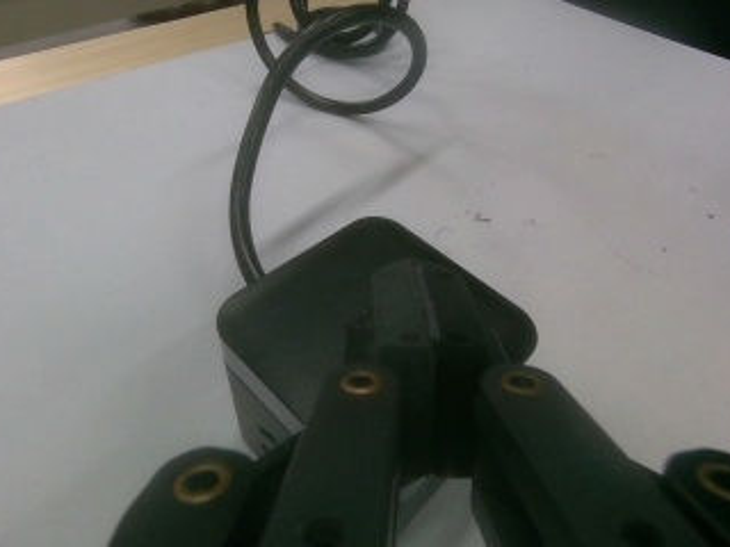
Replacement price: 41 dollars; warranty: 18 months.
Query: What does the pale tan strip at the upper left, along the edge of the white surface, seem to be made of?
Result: It seems to be made of wood.
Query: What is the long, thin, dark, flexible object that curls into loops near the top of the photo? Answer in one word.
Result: Cable
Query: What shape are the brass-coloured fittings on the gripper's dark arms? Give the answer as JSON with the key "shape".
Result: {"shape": "round"}
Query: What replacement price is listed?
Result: The listed replacement price is 41 dollars.
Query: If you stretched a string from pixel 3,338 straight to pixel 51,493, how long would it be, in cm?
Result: about 6.1 cm
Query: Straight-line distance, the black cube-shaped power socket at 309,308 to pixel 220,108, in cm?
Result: about 20.2 cm
